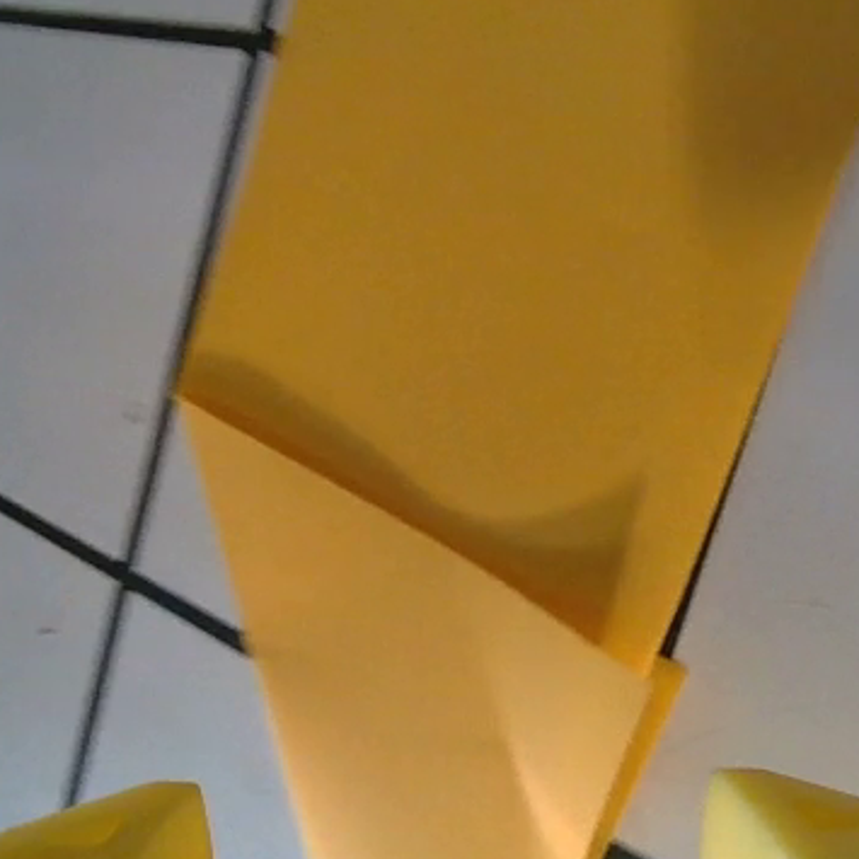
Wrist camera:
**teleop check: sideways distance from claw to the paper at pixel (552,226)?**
Right by 1.5 cm.

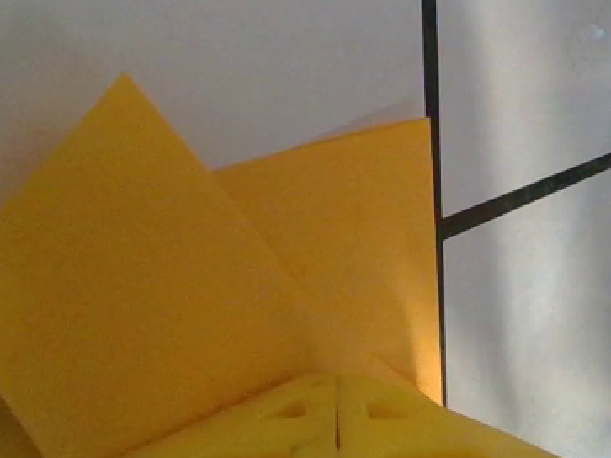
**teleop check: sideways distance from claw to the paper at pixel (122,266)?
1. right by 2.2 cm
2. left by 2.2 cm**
2

